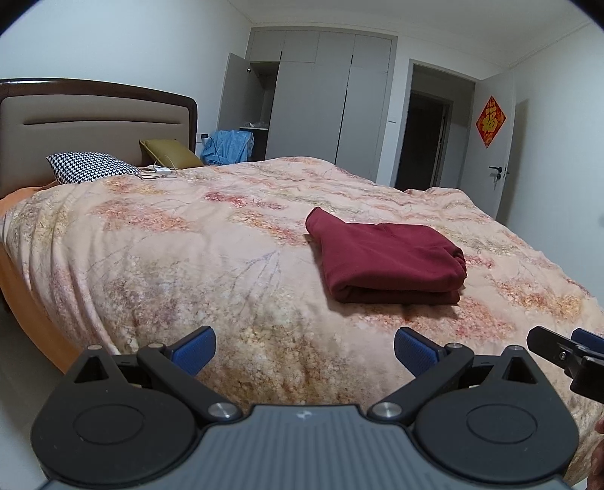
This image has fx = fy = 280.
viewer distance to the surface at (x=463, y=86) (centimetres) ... 265
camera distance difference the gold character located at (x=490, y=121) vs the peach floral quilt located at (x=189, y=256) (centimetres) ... 174
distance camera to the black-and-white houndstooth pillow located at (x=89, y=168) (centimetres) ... 91
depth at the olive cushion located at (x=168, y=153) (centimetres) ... 164
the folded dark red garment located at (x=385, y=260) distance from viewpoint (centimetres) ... 37
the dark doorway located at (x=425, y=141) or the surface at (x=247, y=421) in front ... surface at (x=247, y=421)
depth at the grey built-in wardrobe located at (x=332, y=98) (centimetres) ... 277
